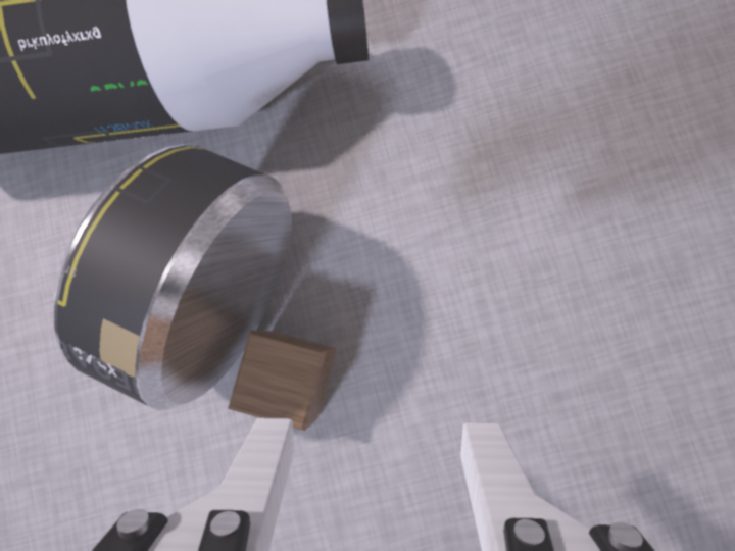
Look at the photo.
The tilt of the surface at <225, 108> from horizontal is 85°.
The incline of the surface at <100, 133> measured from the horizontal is 86°.
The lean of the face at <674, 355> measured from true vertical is 90°.
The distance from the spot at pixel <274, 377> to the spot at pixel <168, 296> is 6 cm.
